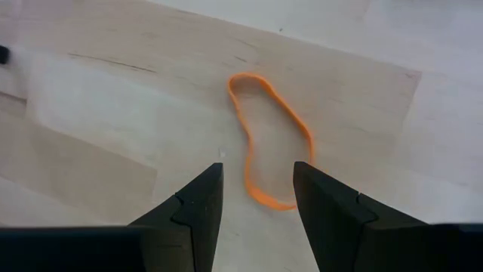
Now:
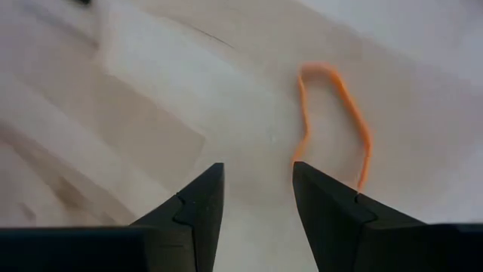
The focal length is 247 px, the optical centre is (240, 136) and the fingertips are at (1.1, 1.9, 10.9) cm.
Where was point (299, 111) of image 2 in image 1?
[237, 120]
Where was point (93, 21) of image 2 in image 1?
[14, 78]
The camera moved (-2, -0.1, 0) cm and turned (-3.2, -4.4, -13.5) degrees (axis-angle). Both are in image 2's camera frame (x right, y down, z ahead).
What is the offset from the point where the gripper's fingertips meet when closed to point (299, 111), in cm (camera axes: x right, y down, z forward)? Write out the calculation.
Match in image 1: (237, 120)
Lens distortion: small
Corrected for the turn = (237, 120) rotated by (3.2, 4.4, 13.5) degrees = (261, 108)
Shift in x = 261 − 299 = -38 px
Pixels from centre = 261 − 240 = 21 px
Depth = (focal length × move right − pixels from centre × move ahead) ÷ shift = (247 × (-2) − 21 × 0) ÷ (-38) = (-494 − 0) ÷ (-38) = -494 ÷ (-38) = 13.0 cm
Right of the camera = (x − centre x) × depth ÷ focal length = (299 − 240) × 13.0 ÷ 247 = 3.1 cm
Down from the camera = (y − centre y) × depth ÷ focal length = (111 − 136) × 13.0 ÷ 247 = -1.3 cm
Offset = (right, down, depth) − fingertips = (3.1, -1.3, 13.0) − (1.1, 1.9, 10.9) = (2.0, -3.2, 2.1) cm
Is that point where the fingertips would close? no
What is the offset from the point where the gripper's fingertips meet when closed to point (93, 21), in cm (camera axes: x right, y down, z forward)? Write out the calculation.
Match in image 1: (14, 78)
Lens distortion: small
Corrected for the turn = (14, 78) rotated by (3.2, 4.4, 13.5) degrees = (62, 20)
Shift in x = 62 − 93 = -31 px
Pixels from centre = 62 − 240 = -178 px
Depth = (focal length × move right − pixels from centre × move ahead) ÷ shift = (247 × (-2) − (-178) × 0) ÷ (-31) = (-494 − 0) ÷ (-31) = -494 ÷ (-31) = 15.9 cm
Right of the camera ≈ -9.6 cm
Down from the camera ≈ -7.5 cm
Offset = (right, down, depth) − fingertips = (-9.6, -7.5, 15.9) − (1.1, 1.9, 10.9) = (-10.7, -9.4, 5.0) cm
Is that point where the fingertips would close? no
